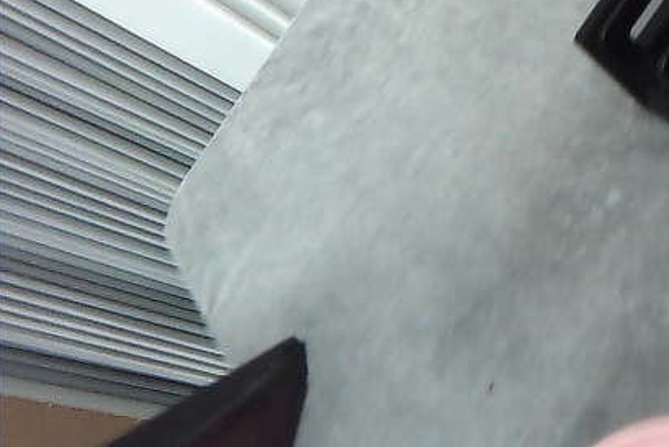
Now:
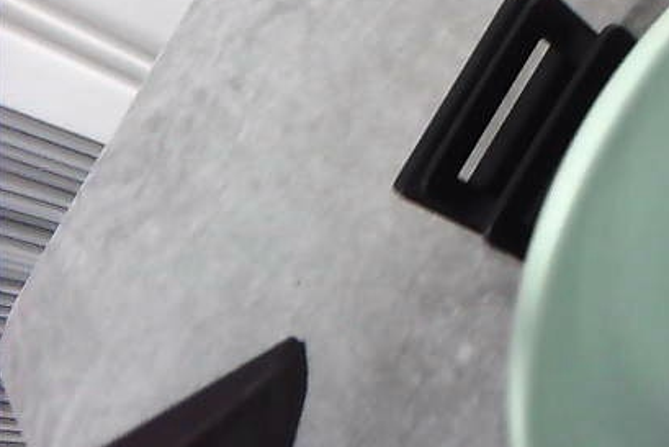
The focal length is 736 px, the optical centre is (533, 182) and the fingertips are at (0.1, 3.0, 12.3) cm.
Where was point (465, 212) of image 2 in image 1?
[630, 69]
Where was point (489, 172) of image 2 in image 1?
[656, 31]
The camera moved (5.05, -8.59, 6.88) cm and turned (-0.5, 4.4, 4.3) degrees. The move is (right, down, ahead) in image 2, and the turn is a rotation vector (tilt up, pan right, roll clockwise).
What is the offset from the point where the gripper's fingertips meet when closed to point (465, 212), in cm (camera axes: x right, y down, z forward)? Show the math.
Same point in image 1: (630, 69)
Lens distortion: small
Without the rotation = (630, 69) rotated by (0.5, -4.4, -4.3) degrees = (564, 58)
Shift in y = 58 - 212 = -154 px
Pixels from centre = 58 - 182 = -124 px
Depth = (focal length × move down - pixels from centre × move ahead) / shift = (736 × (-8.59) - (-124) × 6.88) / (-154) = (-6322.24 - (-853.12)) / (-154) = -5469.12 / (-154) = 35.5 cm
Right of the camera = (x - centre x) × depth / focal length = (465 - 533) × 35.5 / 736 = -3.3 cm
Down from the camera = (y - centre y) × depth / focal length = (212 - 182) × 35.5 / 736 = 1.4 cm
From the fingertips = (right, down, depth) - fingertips = (-3.3, 1.4, 35.5) - (0.1, 3.0, 12.3) = (-3.4, -1.6, 23.2) cm
Would closing now pinch that exact spot? no
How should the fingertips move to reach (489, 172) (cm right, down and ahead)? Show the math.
Same point in image 1: (656, 31)
Lens distortion: small
Without the rotation = (656, 31) rotated by (0.5, -4.4, -4.3) degrees = (587, 19)
Shift in y = 19 - 172 = -153 px
Pixels from centre = 19 - 182 = -163 px
Depth = (focal length × move down - pixels from centre × move ahead) / shift = (736 × (-8.59) - (-163) × 6.88) / (-153) = (-6322.24 - (-1121.44)) / (-153) = -5200.8 / (-153) = 34.0 cm
Right of the camera = (x - centre x) × depth / focal length = (489 - 533) × 34.0 / 736 = -2.0 cm
Down from the camera = (y - centre y) × depth / focal length = (172 - 182) × 34.0 / 736 = -0.5 cm
From the fingertips = (right, down, depth) - fingertips = (-2.0, -0.5, 34.0) - (0.1, 3.0, 12.3) = (-2.1, -3.5, 21.7) cm
Would closing now pinch that exact spot? no
